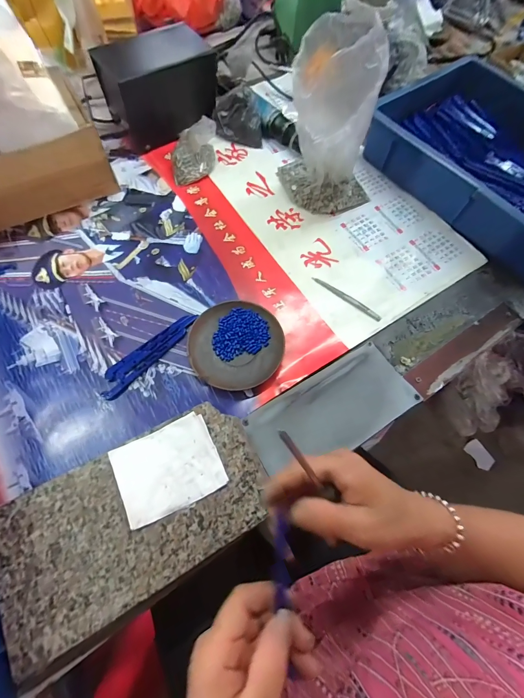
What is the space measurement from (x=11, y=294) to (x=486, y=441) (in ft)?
4.293

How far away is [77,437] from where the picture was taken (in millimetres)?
329

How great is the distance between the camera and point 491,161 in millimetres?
517

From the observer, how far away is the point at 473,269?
445 millimetres

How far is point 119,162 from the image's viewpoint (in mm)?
486

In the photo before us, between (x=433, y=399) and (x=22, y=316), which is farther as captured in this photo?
(x=433, y=399)

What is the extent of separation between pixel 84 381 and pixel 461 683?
42.4 centimetres

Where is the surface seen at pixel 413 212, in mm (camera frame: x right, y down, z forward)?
(248, -224, 492)

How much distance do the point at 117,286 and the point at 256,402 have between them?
0.245m

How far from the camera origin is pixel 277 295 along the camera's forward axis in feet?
1.358

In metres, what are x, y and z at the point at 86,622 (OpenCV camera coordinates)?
(-0.146, 0.227, 0.251)

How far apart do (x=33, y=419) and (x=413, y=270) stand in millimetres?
525

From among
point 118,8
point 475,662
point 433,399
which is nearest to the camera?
point 475,662

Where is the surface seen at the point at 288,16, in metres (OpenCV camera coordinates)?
(0.051, -0.627, 0.568)

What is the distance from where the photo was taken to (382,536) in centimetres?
21.7

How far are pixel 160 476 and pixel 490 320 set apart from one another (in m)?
0.459

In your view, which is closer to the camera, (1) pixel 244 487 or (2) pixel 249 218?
(1) pixel 244 487

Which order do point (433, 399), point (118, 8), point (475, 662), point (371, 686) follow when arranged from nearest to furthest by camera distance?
point (475, 662), point (371, 686), point (118, 8), point (433, 399)

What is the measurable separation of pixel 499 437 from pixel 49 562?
1.229 metres

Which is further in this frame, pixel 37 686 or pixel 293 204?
pixel 293 204

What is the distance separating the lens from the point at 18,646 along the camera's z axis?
24.3cm

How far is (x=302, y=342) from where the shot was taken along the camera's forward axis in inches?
15.37

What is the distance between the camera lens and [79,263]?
0.414 metres
